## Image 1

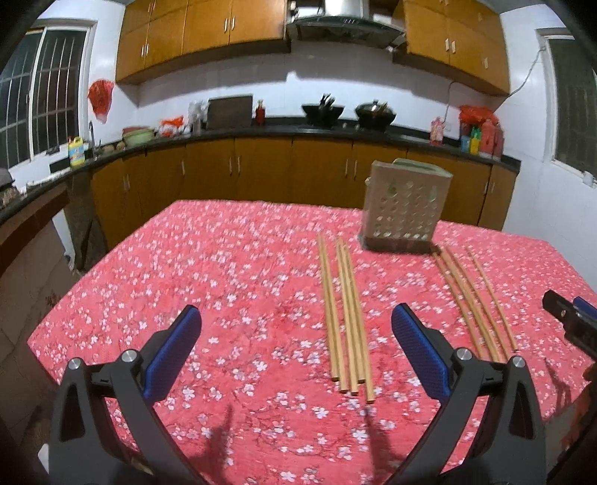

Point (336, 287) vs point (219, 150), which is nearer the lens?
Point (336, 287)
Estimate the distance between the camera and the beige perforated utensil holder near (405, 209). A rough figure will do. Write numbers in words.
Thirteen inches
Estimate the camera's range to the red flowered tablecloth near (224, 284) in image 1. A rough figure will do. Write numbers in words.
Eleven inches
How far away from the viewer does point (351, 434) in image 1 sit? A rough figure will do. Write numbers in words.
Five inches
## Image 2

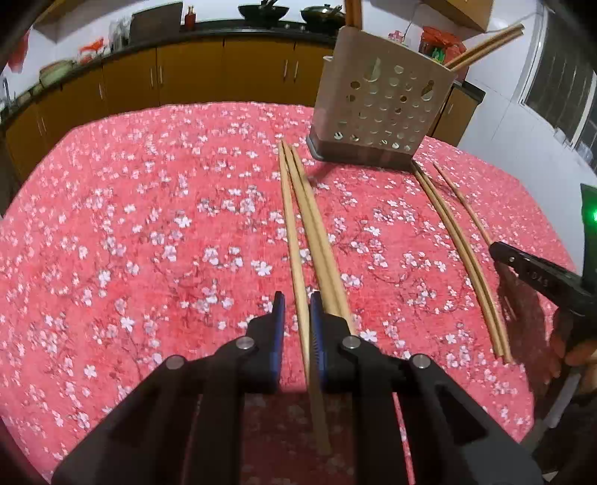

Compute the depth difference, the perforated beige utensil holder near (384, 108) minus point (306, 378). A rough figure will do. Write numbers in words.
Three inches
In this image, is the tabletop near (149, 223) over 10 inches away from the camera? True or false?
False
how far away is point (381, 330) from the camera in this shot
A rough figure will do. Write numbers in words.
Five inches
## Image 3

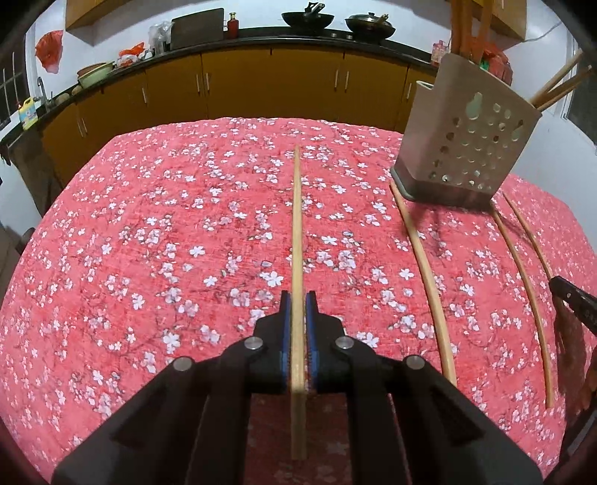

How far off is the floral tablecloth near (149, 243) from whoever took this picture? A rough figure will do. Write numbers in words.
Six inches
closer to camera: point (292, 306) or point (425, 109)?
Point (292, 306)
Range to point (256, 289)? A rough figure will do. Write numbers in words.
Five inches
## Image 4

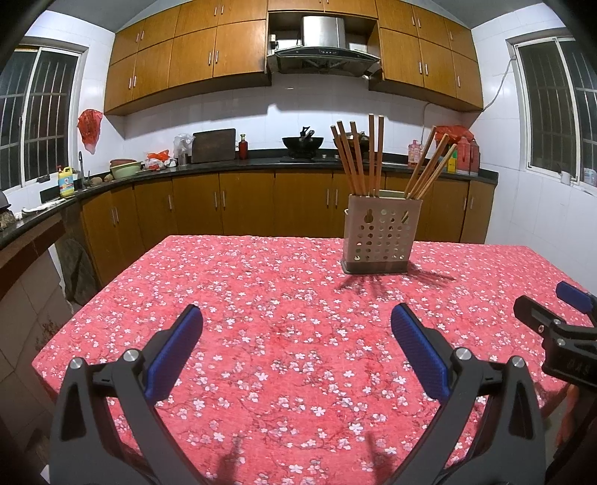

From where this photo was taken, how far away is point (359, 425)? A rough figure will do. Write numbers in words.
Six inches
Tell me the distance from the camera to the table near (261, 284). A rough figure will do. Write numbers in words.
Fifteen inches
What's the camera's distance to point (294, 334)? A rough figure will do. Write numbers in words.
Eleven inches
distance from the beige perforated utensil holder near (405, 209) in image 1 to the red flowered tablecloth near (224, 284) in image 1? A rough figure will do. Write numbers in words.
Eleven inches
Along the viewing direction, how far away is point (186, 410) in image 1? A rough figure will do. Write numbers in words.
Five inches
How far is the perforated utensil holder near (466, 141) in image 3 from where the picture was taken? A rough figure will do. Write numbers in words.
Six inches
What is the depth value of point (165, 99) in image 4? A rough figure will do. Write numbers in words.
Sixty-three inches
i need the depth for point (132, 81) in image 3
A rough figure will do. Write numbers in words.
Thirty-three inches
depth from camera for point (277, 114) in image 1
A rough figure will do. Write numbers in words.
Sixty-nine inches
